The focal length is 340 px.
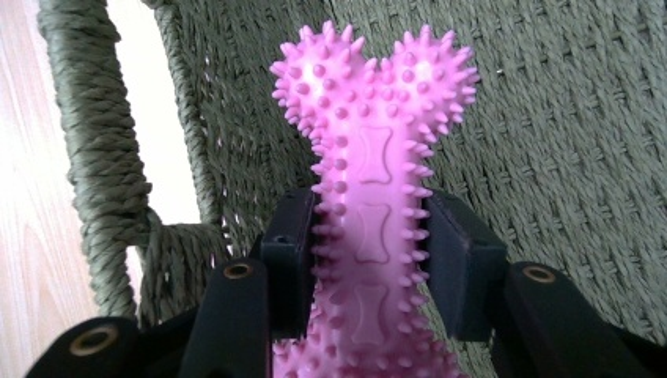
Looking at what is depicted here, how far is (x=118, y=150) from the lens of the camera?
0.261 feet

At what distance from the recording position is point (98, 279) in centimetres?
7.0

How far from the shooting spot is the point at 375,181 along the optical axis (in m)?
0.077

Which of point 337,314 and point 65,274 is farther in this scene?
point 65,274

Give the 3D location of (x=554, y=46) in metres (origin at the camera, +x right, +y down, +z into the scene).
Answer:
(0.105, -0.067, 0.161)

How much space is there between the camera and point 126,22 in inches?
8.45

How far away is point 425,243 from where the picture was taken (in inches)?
3.40

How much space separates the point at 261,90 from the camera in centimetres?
18.8

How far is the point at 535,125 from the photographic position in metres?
0.161

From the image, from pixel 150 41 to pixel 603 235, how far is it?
0.877ft

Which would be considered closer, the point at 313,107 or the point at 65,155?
the point at 313,107

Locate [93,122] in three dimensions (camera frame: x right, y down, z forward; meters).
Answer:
(-0.054, -0.015, 0.076)

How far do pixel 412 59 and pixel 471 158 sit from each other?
10.4 cm

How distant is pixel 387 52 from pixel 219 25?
0.088m

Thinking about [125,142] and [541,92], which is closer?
[125,142]

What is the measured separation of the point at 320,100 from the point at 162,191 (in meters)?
0.163

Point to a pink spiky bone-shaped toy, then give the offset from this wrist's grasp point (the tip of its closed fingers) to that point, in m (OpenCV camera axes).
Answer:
(370, 148), offset (0.000, -0.016, -0.034)

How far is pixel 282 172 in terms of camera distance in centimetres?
18.4
